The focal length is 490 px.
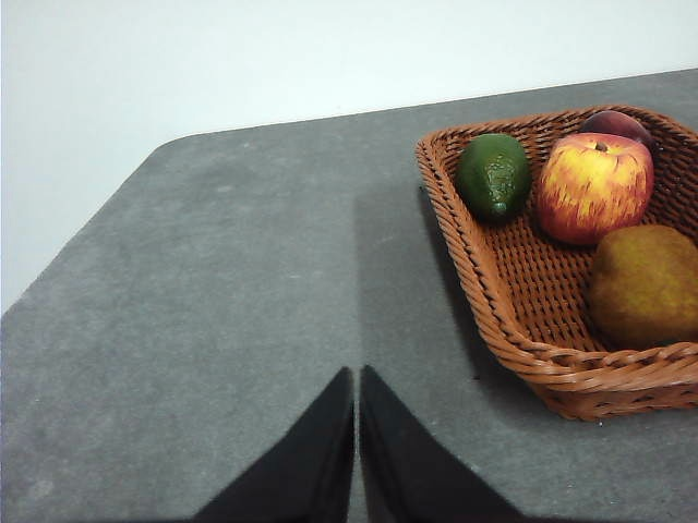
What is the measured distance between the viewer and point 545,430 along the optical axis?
0.24 m

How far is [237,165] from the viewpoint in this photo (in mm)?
592

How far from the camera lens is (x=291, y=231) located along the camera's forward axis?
1.426 ft

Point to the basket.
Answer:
(513, 315)

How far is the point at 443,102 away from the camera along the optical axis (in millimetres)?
697

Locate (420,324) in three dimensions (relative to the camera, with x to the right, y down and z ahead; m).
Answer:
(0.040, 0.039, 0.312)

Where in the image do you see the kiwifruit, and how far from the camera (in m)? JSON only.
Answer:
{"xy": [646, 287], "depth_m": 0.238}

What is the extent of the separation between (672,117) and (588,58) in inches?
6.82

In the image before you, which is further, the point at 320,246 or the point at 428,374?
the point at 320,246

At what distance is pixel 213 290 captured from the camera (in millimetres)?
371

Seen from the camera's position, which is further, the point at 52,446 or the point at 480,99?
the point at 480,99

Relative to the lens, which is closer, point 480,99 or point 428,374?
point 428,374

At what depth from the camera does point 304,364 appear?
29.5cm

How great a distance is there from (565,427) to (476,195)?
17.8 cm

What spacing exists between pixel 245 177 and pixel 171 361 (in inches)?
11.46

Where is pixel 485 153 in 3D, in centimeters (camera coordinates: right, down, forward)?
(9.5, -8.1, 36.7)

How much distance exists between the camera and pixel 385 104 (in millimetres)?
694

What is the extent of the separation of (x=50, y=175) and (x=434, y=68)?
22.69 inches

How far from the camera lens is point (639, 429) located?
232 mm
